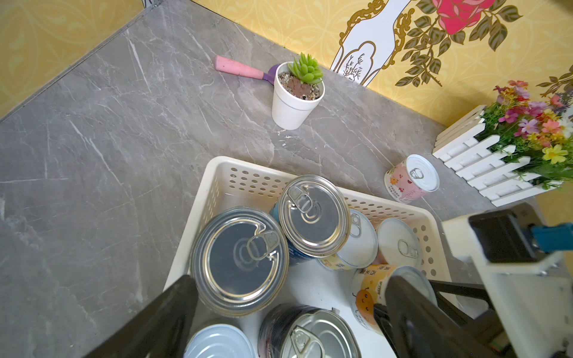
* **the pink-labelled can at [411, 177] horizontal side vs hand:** Right.
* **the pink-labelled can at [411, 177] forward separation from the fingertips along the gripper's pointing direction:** 26.4 cm.
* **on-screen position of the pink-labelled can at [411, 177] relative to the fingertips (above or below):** Above.
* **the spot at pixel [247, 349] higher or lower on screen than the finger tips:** Lower.
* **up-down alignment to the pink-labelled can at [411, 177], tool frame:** Down: 8.6 cm.
